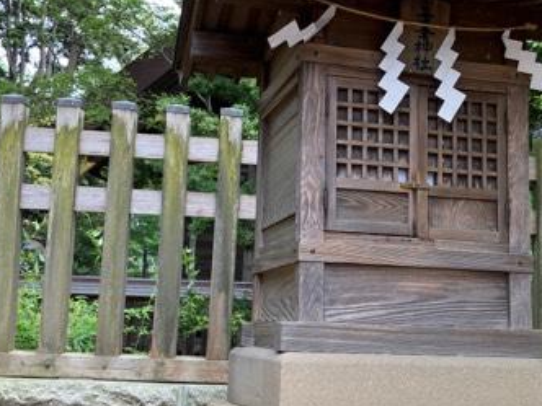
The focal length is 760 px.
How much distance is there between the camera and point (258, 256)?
436 cm

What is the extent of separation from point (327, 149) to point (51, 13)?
34.2ft

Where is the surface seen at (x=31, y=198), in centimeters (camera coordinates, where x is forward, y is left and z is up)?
(498, 153, 3)

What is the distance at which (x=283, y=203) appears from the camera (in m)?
3.88

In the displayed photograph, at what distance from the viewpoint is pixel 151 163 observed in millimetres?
9452

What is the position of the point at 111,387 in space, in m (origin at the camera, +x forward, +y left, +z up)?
(4.82, 0.99, -1.16)

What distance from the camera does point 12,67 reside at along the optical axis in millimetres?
14096

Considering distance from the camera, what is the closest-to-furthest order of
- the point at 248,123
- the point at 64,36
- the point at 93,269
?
the point at 248,123, the point at 93,269, the point at 64,36

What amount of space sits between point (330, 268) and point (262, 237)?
112cm

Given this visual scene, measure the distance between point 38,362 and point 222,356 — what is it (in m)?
1.14

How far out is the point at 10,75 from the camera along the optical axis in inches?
548

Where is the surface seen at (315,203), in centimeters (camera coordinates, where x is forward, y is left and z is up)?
(335, -20, 0)

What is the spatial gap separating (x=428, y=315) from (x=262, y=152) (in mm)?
1639

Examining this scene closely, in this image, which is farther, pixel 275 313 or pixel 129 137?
pixel 129 137

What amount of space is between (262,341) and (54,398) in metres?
1.74

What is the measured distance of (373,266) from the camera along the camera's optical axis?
3360 millimetres

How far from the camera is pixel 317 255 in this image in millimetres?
3288

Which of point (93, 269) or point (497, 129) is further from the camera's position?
point (93, 269)

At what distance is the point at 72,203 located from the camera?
195 inches

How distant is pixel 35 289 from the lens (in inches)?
279

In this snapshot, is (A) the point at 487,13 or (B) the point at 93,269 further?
(B) the point at 93,269

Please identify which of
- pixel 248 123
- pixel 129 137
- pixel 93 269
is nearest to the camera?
pixel 129 137

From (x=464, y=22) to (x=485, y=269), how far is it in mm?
1208
